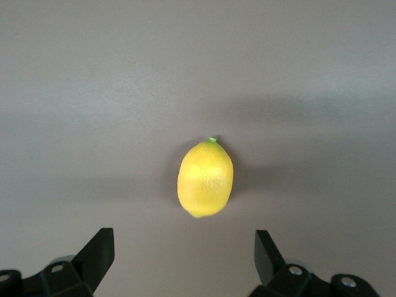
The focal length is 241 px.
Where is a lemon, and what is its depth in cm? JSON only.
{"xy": [205, 179], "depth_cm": 25.2}
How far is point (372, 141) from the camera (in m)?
0.296
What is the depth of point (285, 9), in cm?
27.2
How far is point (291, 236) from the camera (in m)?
0.321
